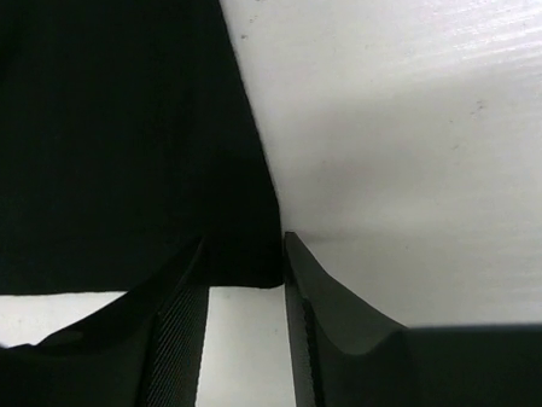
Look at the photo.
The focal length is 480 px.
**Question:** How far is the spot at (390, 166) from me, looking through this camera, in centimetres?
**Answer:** About 13.3 centimetres.

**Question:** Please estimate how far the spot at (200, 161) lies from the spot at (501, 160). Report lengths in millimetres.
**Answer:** Close to 89 millimetres.

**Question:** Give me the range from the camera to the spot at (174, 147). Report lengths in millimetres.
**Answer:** It's about 159 millimetres away.

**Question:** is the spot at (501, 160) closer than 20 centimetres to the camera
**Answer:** yes

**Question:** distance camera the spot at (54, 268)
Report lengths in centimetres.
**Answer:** 20.4 centimetres or so.

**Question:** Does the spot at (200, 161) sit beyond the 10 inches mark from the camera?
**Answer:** no

